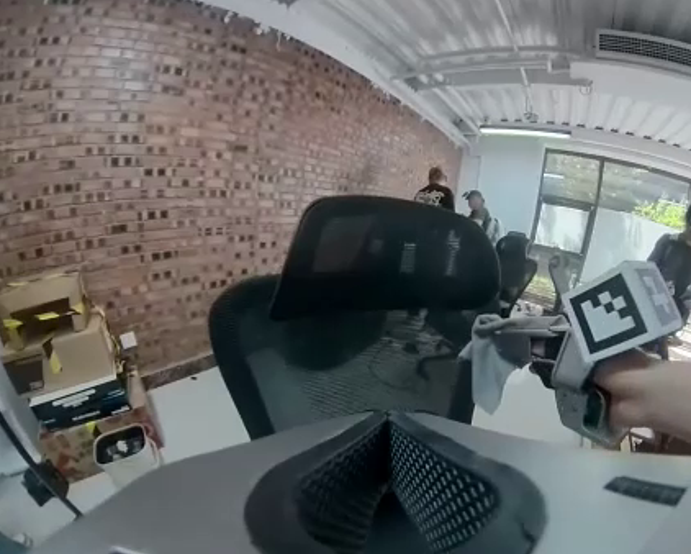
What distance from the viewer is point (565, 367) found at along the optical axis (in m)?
0.159

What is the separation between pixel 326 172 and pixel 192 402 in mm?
1918

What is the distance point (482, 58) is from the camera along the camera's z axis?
159.9cm

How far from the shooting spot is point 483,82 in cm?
182.2

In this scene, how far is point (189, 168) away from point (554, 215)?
4.330 meters

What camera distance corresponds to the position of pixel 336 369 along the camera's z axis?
36.2 centimetres

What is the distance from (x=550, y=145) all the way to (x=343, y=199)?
14.048ft

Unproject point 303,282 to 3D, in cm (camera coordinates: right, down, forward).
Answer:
(-4.9, 0.7, 29.1)

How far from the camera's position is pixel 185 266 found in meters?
1.456

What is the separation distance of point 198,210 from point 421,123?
2625 millimetres

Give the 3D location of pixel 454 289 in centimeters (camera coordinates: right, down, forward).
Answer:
(16.3, 1.9, 34.6)

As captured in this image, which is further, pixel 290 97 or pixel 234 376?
pixel 290 97

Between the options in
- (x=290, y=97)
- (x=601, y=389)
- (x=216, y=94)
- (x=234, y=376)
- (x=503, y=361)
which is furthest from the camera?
(x=290, y=97)

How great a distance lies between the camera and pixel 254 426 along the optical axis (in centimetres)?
34.8

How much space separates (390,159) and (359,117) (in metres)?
0.596

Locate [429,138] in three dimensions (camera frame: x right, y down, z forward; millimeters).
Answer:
(1041, -1823, 2841)

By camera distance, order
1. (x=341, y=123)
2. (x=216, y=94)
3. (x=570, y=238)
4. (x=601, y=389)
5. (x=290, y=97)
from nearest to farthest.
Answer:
(x=601, y=389) → (x=216, y=94) → (x=290, y=97) → (x=341, y=123) → (x=570, y=238)

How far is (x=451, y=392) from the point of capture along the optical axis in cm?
43.1

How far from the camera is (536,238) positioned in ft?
10.079

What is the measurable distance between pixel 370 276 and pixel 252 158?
161.5cm

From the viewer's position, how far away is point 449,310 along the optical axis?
37.4 cm

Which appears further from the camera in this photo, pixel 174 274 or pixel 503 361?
pixel 174 274
